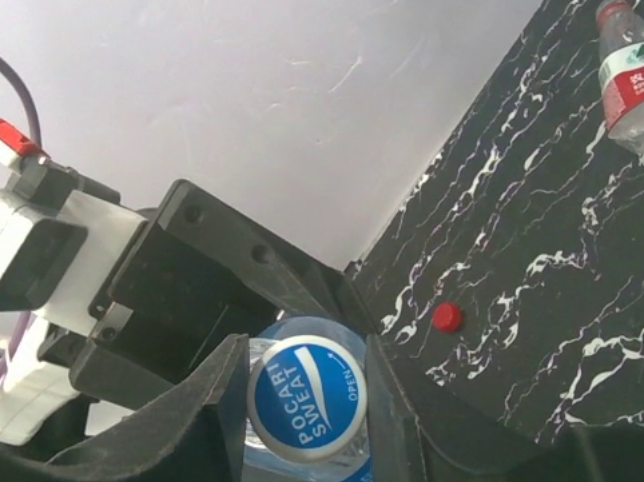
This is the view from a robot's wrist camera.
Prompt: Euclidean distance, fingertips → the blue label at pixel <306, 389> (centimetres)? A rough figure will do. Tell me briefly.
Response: Right now, the blue label at pixel <306, 389> is 2 cm from the gripper tips.

